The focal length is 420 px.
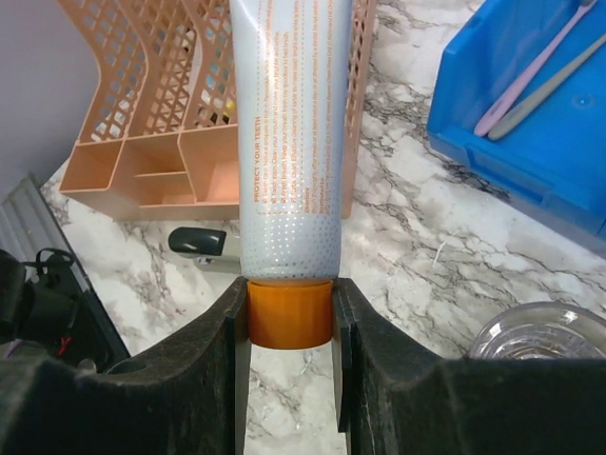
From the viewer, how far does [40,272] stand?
0.556m

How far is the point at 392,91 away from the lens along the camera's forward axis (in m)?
0.450

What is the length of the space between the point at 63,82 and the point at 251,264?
2.102 ft

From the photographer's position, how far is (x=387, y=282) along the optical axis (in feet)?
1.225

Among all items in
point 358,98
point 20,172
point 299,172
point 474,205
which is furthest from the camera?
point 20,172

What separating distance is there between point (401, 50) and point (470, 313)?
303mm

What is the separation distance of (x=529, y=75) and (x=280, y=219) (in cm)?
36.7

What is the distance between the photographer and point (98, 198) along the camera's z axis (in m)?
0.474

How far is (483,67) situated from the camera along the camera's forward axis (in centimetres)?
34.0

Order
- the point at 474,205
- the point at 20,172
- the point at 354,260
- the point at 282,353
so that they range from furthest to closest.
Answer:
1. the point at 20,172
2. the point at 354,260
3. the point at 474,205
4. the point at 282,353

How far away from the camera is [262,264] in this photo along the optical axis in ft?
0.401

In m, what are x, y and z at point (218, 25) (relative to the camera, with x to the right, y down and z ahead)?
(-0.100, -0.240, 0.496)

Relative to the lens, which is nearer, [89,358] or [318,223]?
[318,223]

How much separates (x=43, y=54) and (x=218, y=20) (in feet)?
0.895

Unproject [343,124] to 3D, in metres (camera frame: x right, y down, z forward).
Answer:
(0.013, -0.032, 0.129)

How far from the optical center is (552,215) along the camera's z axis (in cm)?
32.6

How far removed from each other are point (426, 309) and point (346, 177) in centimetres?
14.6

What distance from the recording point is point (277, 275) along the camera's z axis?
121 mm

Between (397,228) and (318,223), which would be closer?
(318,223)

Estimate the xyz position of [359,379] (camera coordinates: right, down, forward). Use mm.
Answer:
(5, 12, 33)

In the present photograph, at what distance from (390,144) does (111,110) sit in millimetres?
360

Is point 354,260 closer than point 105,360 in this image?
Yes

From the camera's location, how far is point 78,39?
598 millimetres
